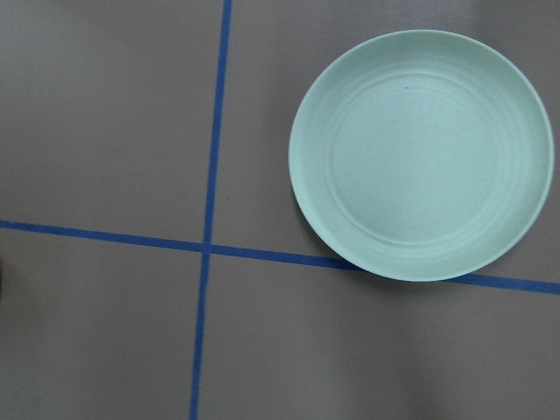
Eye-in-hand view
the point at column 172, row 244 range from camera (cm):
46.1
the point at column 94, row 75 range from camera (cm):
49.2
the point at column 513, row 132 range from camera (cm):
36.5
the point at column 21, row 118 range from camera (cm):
51.9
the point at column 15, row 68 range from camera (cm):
52.3
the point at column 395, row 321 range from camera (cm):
39.8
